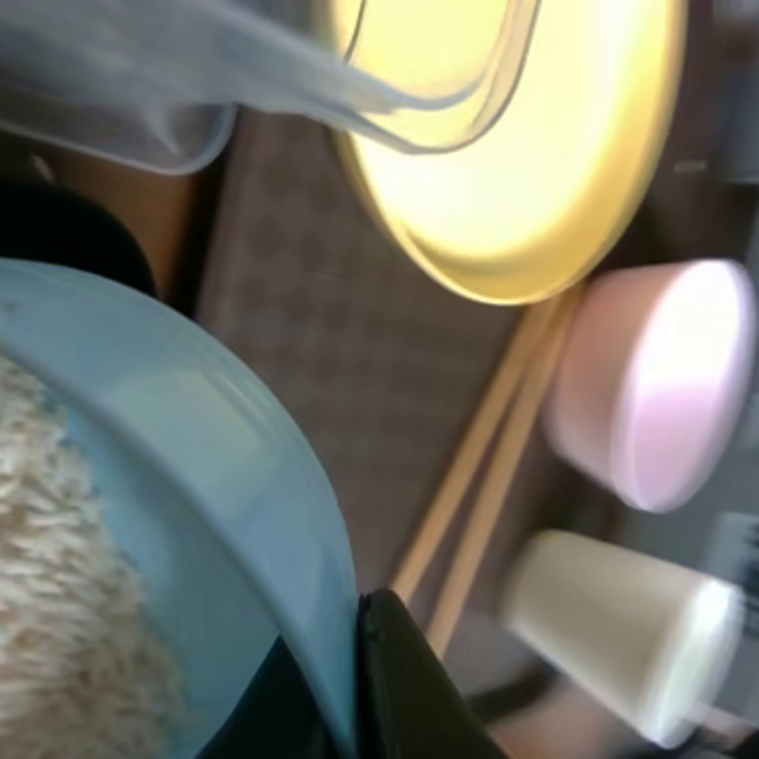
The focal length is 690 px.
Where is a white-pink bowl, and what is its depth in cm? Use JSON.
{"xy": [629, 391], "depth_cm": 27.9}
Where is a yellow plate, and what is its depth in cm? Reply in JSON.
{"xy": [509, 209], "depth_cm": 27.0}
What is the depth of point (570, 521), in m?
0.372
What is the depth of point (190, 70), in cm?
16.9
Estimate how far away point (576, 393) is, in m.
0.303
